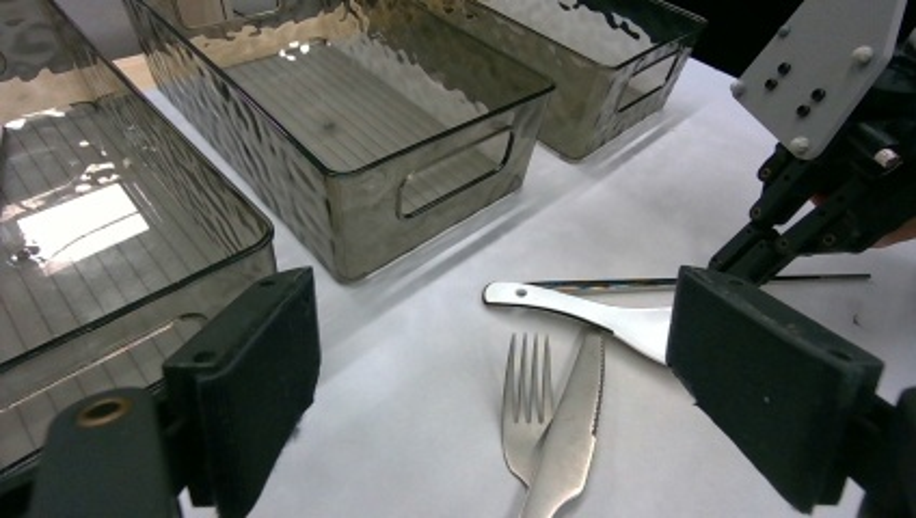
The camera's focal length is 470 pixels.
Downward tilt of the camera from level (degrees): 48
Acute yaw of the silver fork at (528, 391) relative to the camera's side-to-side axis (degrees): 83
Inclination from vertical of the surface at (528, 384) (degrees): 88
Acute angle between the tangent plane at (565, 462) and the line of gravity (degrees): 81
